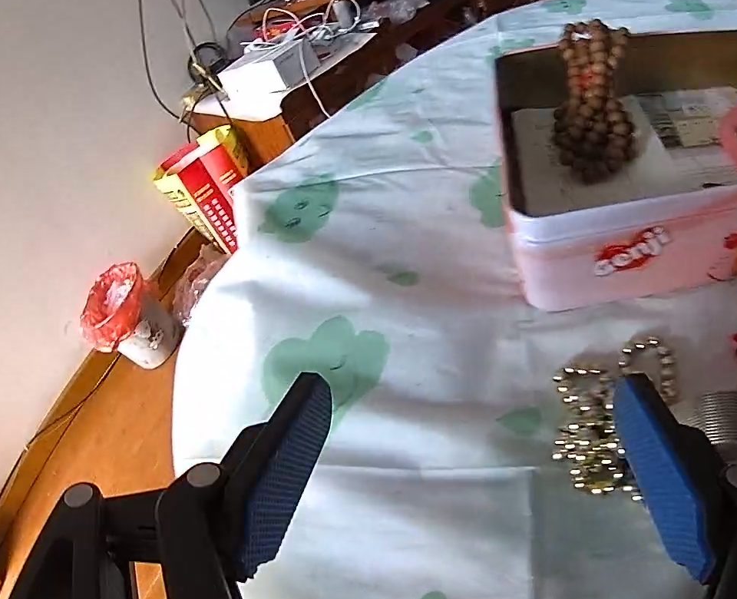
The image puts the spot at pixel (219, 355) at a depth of 22 centimeters.
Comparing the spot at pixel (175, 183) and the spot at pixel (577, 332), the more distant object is the spot at pixel (175, 183).
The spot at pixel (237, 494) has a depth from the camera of 8 centimeters.
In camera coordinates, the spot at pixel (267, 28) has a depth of 125 centimeters.
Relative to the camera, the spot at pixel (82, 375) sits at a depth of 128 centimeters.
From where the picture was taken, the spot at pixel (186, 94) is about 127 centimeters away.
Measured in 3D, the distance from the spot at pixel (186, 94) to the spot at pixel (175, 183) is 31 centimeters.
